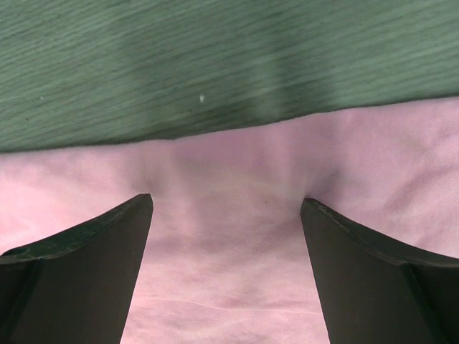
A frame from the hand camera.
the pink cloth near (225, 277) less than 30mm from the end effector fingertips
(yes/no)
No

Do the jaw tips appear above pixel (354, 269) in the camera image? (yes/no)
Yes

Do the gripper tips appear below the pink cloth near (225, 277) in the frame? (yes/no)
No

